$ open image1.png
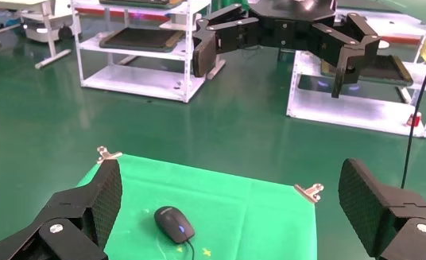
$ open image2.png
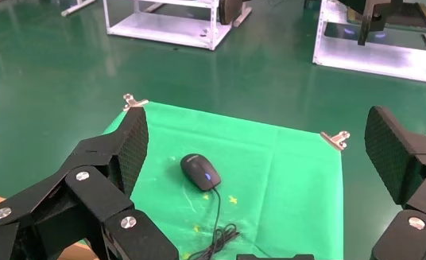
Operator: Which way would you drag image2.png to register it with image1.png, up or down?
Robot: Down
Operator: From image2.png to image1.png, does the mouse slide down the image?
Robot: Yes
